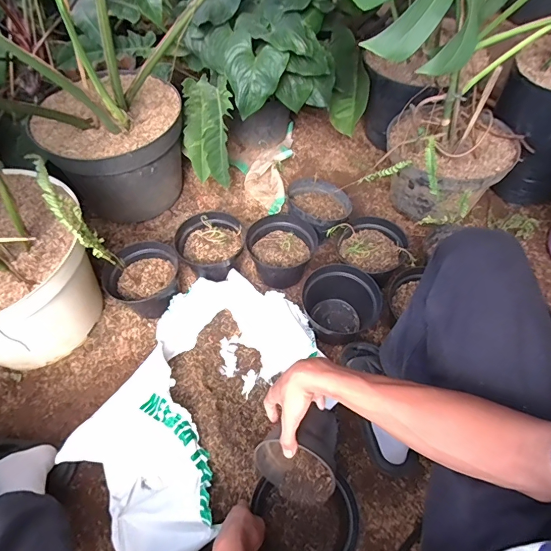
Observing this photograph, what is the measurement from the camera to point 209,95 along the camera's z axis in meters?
1.02

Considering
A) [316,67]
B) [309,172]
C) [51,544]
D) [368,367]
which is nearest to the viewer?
[51,544]

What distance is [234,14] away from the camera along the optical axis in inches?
36.75

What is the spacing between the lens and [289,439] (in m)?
0.53

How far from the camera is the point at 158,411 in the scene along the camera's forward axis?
75.3 centimetres

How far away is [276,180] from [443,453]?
93.0 centimetres

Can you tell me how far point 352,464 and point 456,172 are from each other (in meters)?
0.71

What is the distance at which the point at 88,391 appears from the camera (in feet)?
2.77

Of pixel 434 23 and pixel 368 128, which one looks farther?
pixel 368 128

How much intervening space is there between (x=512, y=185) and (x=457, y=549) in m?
0.98

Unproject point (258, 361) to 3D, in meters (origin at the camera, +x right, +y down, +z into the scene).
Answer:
(-0.038, 0.192, 0.875)

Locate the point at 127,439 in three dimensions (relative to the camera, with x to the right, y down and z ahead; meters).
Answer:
(-0.281, 0.312, 0.740)

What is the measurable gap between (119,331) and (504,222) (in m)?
1.04

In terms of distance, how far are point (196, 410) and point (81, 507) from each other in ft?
0.86

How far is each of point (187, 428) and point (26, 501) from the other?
0.854 feet

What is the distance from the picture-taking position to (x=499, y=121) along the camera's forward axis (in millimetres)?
1006

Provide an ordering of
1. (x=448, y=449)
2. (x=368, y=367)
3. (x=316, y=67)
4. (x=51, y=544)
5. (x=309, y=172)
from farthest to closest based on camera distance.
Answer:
(x=309, y=172) → (x=316, y=67) → (x=368, y=367) → (x=51, y=544) → (x=448, y=449)

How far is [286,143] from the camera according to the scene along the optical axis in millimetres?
1319

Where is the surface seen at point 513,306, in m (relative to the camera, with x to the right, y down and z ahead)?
(0.260, 0.034, 0.425)

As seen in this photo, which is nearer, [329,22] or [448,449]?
[448,449]

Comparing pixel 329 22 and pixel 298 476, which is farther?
pixel 329 22

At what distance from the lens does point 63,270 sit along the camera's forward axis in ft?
2.33

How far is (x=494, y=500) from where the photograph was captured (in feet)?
1.34
